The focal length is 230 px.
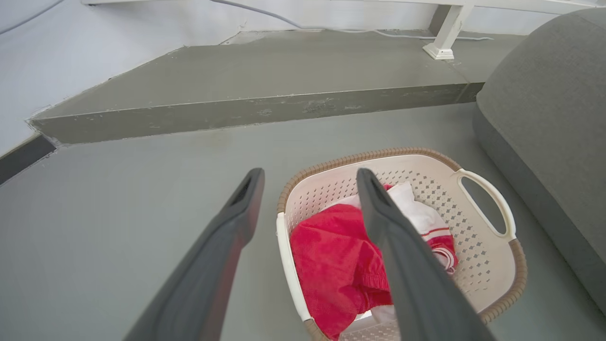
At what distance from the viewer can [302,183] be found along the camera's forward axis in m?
0.325

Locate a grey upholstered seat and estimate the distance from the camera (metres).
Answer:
[544,94], 0.378 metres

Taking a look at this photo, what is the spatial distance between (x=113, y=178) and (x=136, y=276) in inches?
8.27

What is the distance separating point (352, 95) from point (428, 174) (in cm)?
27.7

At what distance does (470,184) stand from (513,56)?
0.882 feet

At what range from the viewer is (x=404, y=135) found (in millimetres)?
585

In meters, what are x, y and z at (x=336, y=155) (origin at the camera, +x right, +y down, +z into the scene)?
(0.077, -0.016, 0.526)

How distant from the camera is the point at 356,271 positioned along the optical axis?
0.317 metres

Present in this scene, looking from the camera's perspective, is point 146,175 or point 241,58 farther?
point 241,58

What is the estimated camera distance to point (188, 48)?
623 mm

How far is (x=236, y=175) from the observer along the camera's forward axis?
47.6 centimetres

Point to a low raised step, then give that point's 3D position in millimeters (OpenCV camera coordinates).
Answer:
[237,80], at (-157, -197, 548)

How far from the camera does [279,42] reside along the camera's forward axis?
0.683m

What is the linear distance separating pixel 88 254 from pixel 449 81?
890mm

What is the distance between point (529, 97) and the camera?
40.1 cm

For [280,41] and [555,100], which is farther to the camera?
[280,41]

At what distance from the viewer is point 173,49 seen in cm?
60.8

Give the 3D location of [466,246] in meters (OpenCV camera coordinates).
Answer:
(0.248, 0.128, 0.342)

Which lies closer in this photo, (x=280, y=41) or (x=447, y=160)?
(x=447, y=160)
